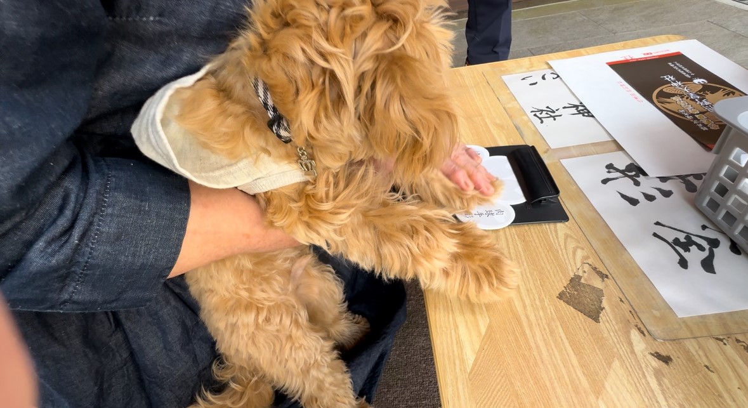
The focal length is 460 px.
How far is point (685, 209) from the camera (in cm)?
40.0
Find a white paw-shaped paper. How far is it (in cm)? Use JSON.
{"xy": [504, 200], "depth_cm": 44.7}
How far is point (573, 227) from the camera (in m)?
0.403
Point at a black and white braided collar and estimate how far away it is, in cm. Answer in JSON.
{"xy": [281, 125], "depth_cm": 33.9}
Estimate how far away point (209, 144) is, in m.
0.354
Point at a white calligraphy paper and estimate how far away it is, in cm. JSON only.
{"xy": [555, 109], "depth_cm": 53.9}
